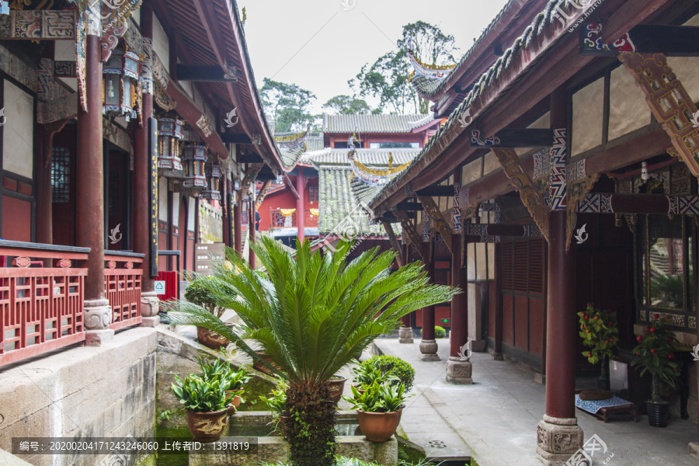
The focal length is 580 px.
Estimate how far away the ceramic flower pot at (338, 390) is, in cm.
695.3
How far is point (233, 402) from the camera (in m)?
6.008
